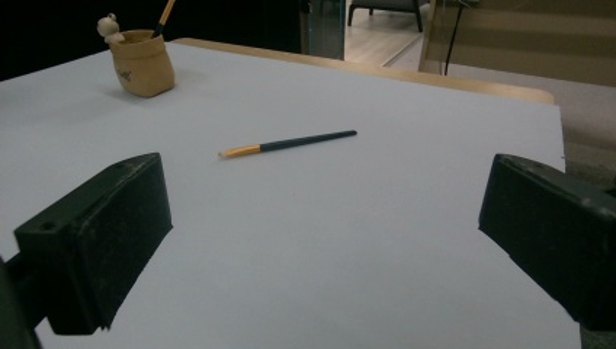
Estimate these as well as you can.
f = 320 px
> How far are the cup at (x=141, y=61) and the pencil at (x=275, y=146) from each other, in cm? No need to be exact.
Somewhere around 25cm.
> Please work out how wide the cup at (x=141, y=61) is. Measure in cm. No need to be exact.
My estimate is 7cm.
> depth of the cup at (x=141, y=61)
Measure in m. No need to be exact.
Looks like 0.43m.
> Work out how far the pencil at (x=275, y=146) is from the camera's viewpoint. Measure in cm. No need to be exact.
It's about 33cm away.
